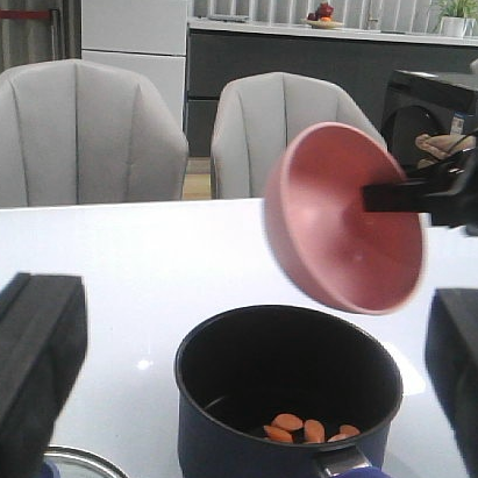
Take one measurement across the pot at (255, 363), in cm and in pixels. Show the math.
Real span ≈ 15.3 cm
Opposite edges: (181, 398), (402, 396)
Span in pixels = √((402 − 181)² + (398 − 396)²) = 221 px
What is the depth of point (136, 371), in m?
0.541
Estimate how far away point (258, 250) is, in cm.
82.3
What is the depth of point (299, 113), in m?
1.526
